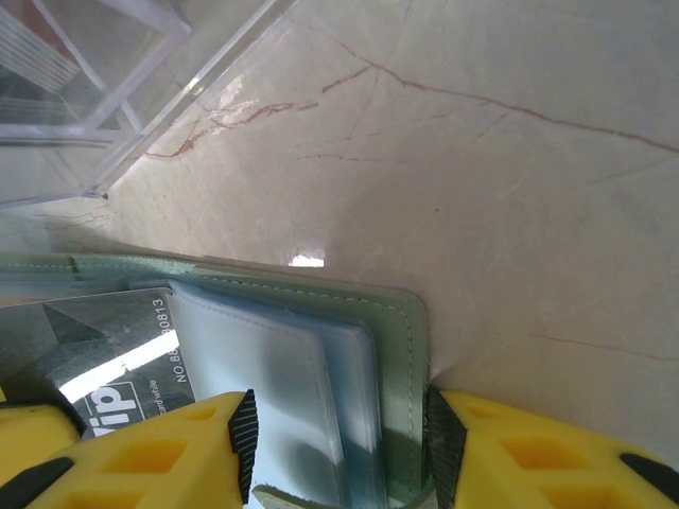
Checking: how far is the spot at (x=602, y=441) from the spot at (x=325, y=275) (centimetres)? 5.7 cm
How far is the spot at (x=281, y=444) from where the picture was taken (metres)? 0.105 m
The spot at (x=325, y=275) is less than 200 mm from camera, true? yes
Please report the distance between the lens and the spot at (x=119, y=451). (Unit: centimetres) 6.6 cm
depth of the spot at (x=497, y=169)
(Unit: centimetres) 6.6 cm
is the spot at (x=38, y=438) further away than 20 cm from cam no
